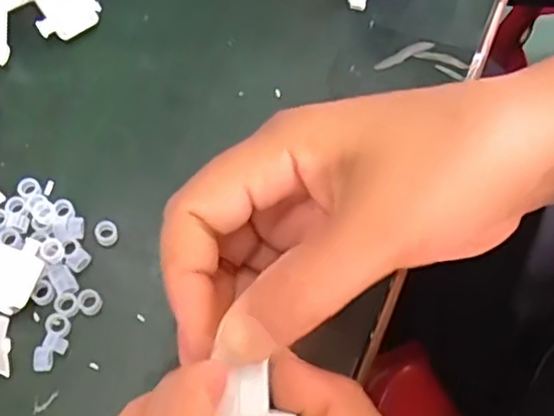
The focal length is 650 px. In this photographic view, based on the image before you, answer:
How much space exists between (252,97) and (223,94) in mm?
14

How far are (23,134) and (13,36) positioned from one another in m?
0.046

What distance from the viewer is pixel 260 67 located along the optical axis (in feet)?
0.987

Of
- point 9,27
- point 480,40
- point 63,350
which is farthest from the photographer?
point 480,40

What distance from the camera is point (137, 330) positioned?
251 mm

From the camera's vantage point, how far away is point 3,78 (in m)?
0.284

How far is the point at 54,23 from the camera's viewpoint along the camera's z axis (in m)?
0.295

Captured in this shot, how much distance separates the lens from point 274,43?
12.05 inches

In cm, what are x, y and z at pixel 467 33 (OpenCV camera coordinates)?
(9.0, -8.3, 31.6)

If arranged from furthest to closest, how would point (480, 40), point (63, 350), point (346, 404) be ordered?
point (480, 40) → point (63, 350) → point (346, 404)

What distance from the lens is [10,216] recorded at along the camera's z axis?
0.260 m

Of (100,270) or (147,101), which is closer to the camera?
(100,270)

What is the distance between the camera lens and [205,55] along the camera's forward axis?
306 millimetres

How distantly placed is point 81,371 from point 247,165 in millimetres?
105

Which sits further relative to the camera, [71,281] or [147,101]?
[147,101]

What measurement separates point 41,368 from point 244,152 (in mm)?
114

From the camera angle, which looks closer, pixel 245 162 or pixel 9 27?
pixel 245 162

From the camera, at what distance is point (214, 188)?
20.4 cm

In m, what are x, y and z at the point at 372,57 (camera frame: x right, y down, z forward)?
(0.044, -0.070, 0.308)

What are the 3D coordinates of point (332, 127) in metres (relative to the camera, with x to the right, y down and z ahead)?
(0.017, -0.025, 0.204)

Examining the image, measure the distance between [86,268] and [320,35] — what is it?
0.153 metres

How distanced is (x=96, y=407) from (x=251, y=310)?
87 millimetres

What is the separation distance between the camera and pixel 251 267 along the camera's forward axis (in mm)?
242
